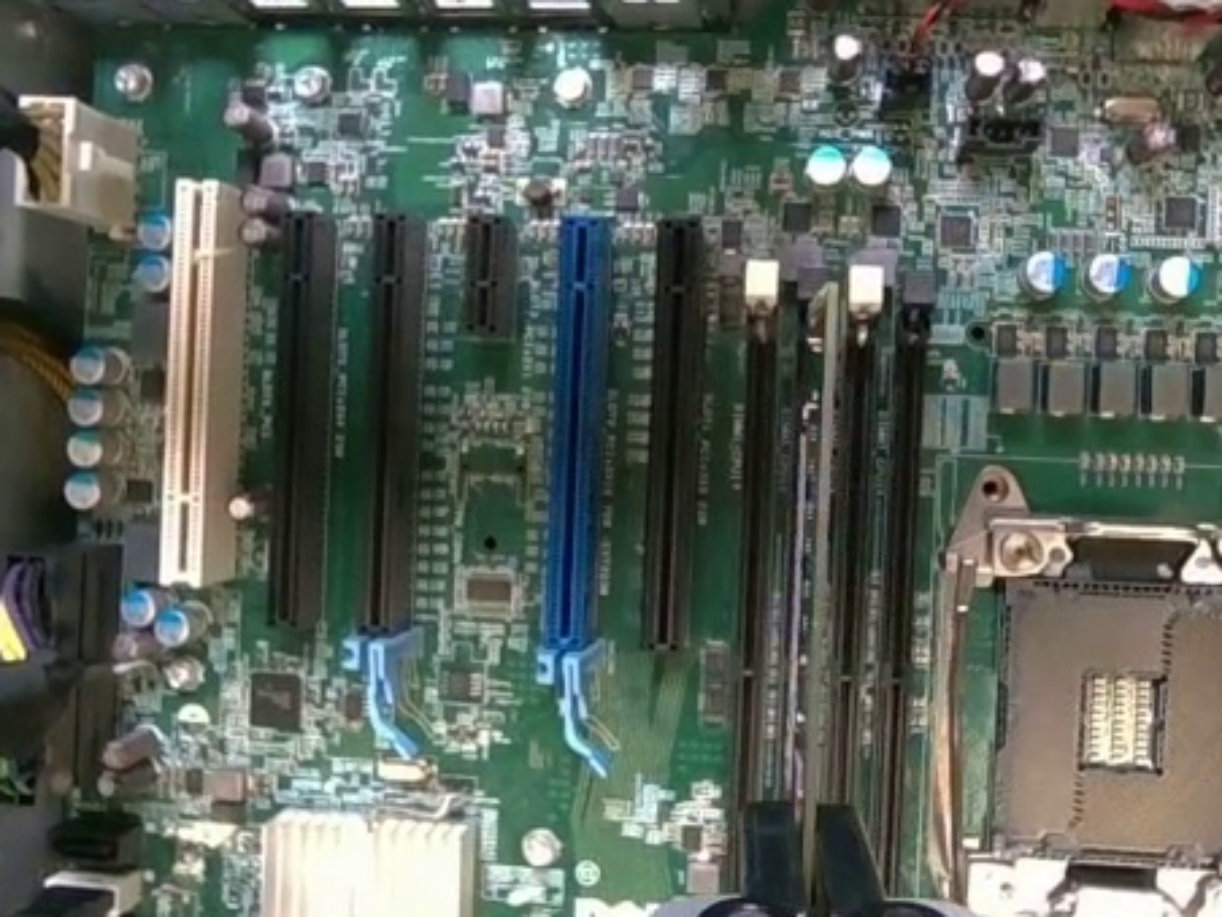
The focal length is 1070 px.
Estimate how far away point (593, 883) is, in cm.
23.1
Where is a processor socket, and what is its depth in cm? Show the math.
Location: (1126, 691)
Endpoints: (1114, 893), (1133, 520)
Size in the image = √((1133 − 1114)² + (893 − 520)²) = 373 px
Actual size ≈ 7.8 cm
Distance from the camera = focal length × actual size ÷ size in the image = 1070 × 7.8 ÷ 373 = 22.4 cm
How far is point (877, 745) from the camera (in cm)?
22.4
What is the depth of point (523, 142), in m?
0.232
